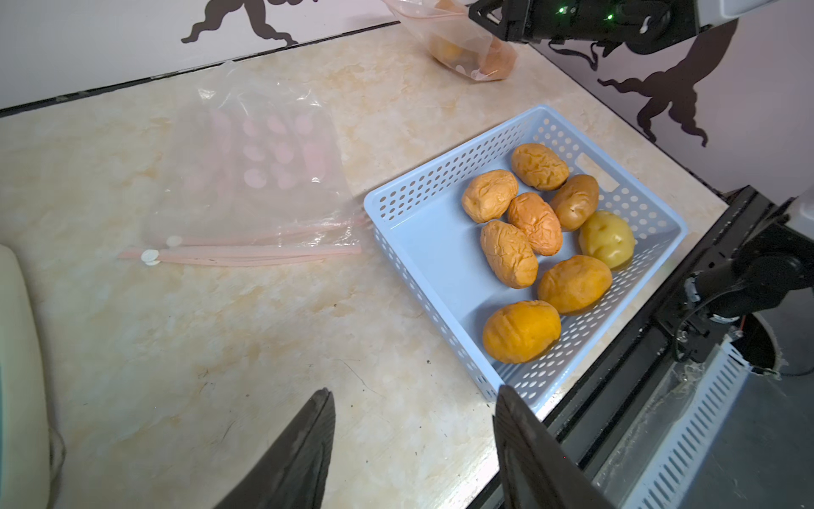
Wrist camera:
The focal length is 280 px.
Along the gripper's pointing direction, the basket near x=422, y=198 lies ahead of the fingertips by 31.5 cm.
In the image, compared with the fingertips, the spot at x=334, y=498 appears lower.
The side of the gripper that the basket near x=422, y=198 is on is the right.
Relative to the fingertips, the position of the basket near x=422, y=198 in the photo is higher.
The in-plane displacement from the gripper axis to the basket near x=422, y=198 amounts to 1.8 cm right and 3.5 cm down.
